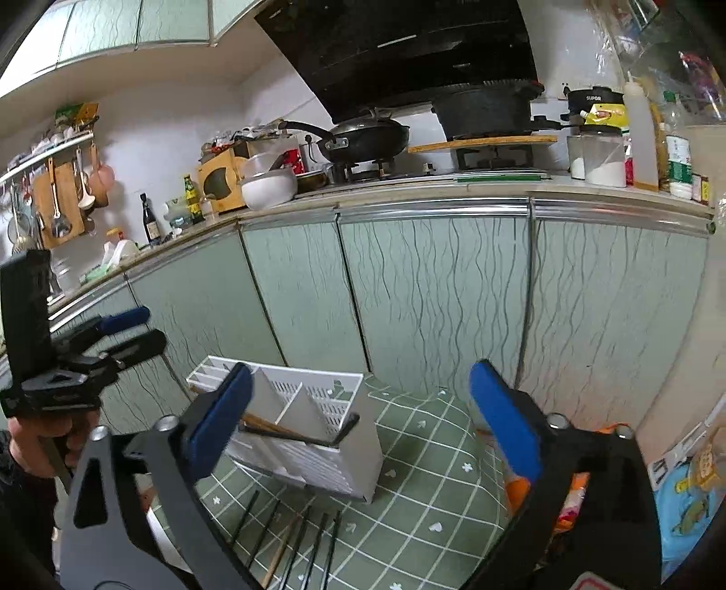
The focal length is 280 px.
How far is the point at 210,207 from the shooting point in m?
1.150

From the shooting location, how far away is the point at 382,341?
768 millimetres

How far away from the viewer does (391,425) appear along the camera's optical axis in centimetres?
41.3

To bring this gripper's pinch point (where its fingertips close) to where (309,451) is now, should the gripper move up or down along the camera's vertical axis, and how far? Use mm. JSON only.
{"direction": "down", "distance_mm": 122}

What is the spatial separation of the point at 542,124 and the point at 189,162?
1530mm

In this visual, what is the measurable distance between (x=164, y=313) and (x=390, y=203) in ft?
2.396

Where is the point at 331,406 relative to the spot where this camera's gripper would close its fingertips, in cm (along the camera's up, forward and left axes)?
(-10.4, 18.5, 3.6)

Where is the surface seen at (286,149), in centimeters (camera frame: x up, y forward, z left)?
(66.5, 116.5, 35.0)

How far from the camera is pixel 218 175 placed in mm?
1097

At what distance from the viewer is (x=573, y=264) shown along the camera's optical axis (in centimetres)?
39.4

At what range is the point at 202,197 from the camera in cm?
122.9

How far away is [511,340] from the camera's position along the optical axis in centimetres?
54.4

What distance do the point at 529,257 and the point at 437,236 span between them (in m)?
0.193

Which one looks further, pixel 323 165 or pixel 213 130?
pixel 213 130

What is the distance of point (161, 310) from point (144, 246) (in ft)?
1.929

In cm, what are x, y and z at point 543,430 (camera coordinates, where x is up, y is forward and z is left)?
(-4.3, 6.3, -5.6)

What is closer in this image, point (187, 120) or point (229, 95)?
point (187, 120)

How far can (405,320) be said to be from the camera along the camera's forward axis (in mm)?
689

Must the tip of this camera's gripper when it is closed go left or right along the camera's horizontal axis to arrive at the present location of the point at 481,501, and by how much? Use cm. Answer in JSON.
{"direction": "right", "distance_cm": 15.4}

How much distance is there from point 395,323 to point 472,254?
11.08 inches

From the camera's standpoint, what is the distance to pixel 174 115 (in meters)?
1.015

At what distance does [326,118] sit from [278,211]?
71.6cm

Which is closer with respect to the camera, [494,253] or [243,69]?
[494,253]

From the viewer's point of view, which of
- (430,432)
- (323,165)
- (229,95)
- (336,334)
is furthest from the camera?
(229,95)

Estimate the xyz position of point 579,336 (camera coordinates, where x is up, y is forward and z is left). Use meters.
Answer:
(-0.095, 0.433, -0.444)

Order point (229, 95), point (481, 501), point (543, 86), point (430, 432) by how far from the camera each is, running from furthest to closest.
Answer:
point (229, 95)
point (543, 86)
point (430, 432)
point (481, 501)

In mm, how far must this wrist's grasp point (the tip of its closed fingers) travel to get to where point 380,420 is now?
350
